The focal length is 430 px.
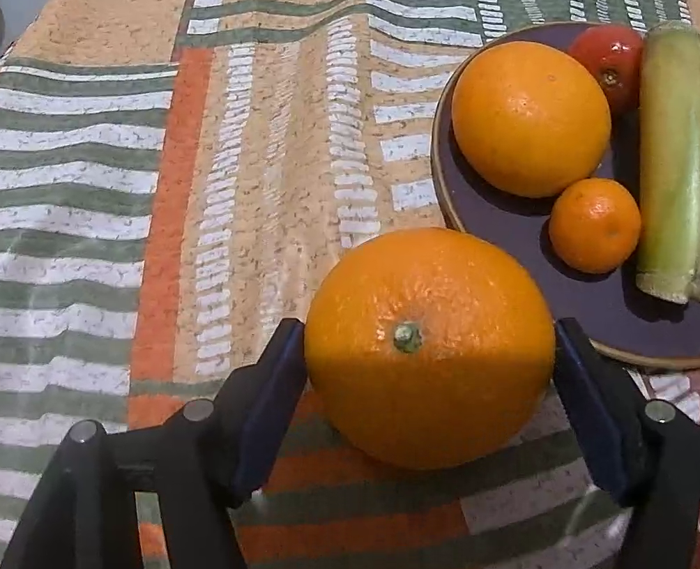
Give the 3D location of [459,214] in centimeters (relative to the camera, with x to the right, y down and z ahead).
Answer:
(3.9, -2.5, 14.8)

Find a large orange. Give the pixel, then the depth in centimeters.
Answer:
(429, 348), 9.3 centimeters

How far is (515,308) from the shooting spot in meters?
0.095

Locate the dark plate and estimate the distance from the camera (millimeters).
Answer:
(696, 337), 115 millimeters

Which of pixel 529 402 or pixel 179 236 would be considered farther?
pixel 179 236

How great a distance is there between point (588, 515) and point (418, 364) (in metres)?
0.080

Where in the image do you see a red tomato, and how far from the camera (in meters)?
(609,65), 0.141 meters

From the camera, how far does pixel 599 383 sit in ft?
0.255

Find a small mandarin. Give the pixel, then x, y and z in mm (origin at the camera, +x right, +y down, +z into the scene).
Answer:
[595, 226], at (80, -17, 124)

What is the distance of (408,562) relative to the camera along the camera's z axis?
0.358 ft

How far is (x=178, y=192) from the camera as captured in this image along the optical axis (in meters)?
0.189

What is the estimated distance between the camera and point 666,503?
1.87 inches

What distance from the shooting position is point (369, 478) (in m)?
0.124

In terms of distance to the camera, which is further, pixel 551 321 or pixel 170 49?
pixel 170 49

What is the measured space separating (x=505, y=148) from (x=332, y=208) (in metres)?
0.066

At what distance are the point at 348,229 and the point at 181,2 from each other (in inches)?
8.06

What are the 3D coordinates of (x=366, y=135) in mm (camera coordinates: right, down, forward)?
(6, -64, 177)

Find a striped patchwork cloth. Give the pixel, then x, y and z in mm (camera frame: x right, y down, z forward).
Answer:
[222, 114], at (-70, -85, 205)

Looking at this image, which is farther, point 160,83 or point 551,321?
point 160,83

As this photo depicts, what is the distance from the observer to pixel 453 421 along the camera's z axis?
9.3 cm

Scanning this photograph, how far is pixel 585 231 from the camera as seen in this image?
0.126 metres

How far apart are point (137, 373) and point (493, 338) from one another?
134 millimetres
